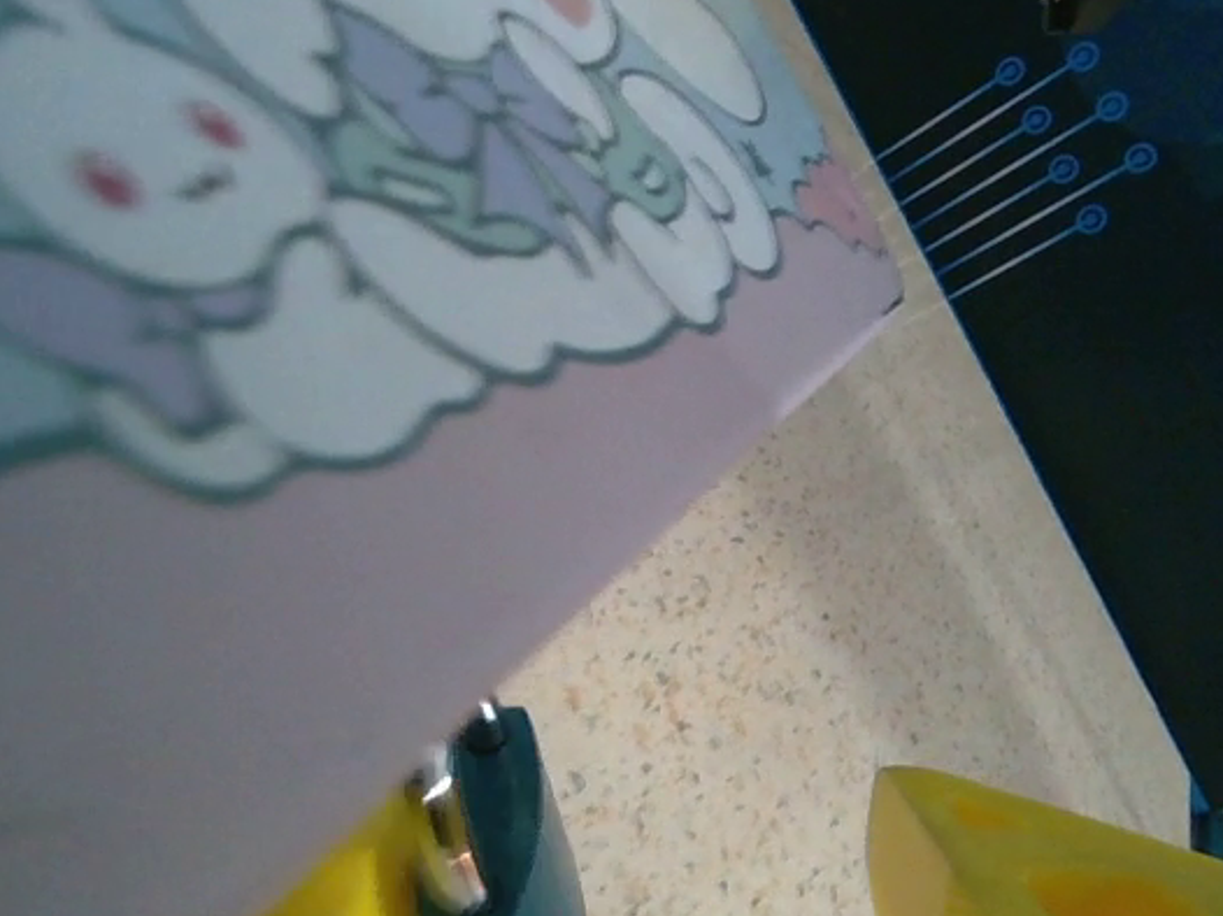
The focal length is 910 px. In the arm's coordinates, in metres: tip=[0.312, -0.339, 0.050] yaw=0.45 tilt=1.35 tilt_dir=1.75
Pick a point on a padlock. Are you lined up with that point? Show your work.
Padlock: pixel (501, 866)
Where the gripper would land if it went straight down: (417, 892)
Offset right in the picture ≈ -0.016 m (measured parallel to the ground, though from here the point appears right of the landing spot)
Offset up in the picture ≈ -0.009 m (measured parallel to the ground, though from here the point appears above the landing spot)
Picture right, in the arm's axes = (cos(yaw), sin(yaw)) = (cos(0.45), sin(0.45)) = (0.900, 0.435)
Picture up, in the arm's axes = (-sin(yaw), cos(yaw)) = (-0.435, 0.900)
Move = offset right · picture right + offset up · picture up = -0.016 · (0.900, 0.435) + (-0.009) · (-0.435, 0.900) = (-0.010, -0.015) m
Target = tip + move = (0.312, -0.339) + (-0.010, -0.015) = (0.302, -0.354) m
Distance to move = √((-0.010)² + (-0.015)²) = 0.018 m
Lined up (within 0.02 m)? 0.018 < 0.02, so yes
